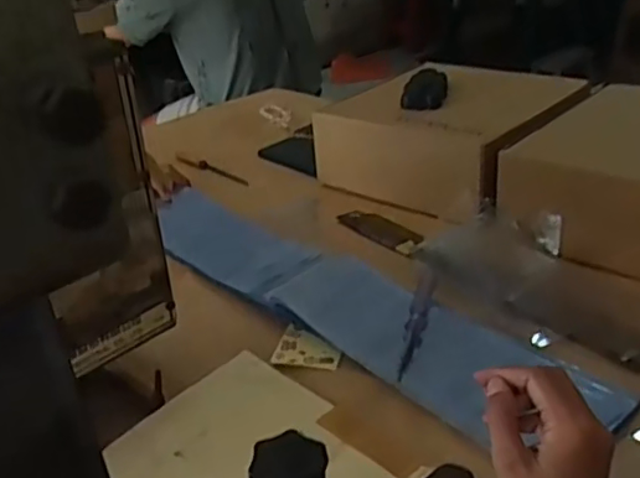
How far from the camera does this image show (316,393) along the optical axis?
1.850 feet

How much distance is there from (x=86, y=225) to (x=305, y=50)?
5.905 ft

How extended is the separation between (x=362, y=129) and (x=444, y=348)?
1.160 feet

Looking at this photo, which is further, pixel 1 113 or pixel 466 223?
pixel 466 223

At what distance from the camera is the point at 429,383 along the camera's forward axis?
597 millimetres

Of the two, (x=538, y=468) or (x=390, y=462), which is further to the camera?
(x=390, y=462)

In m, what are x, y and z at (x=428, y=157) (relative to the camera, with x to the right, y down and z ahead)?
(0.126, -0.094, 0.817)

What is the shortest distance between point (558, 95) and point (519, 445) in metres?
0.582

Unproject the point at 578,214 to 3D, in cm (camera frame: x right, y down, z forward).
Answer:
(26.3, -2.4, 72.2)

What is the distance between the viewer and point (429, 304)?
655 millimetres

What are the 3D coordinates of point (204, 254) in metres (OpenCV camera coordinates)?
(-0.132, 0.018, 0.776)

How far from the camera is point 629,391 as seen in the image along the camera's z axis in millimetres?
547

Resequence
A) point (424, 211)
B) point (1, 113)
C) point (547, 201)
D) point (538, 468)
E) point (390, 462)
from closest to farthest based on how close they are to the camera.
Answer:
point (1, 113) < point (538, 468) < point (390, 462) < point (547, 201) < point (424, 211)

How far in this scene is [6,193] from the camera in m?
0.147

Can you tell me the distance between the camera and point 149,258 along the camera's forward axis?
51.7cm

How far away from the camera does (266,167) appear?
1.019m

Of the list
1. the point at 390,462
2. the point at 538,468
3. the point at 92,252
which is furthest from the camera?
the point at 390,462

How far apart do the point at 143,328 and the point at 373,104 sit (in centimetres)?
50.6

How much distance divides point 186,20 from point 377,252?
124.6 cm

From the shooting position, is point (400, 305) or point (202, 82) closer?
point (400, 305)

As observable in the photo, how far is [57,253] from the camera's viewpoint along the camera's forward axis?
16.0cm

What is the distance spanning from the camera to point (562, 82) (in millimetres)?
926

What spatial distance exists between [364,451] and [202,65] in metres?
1.510
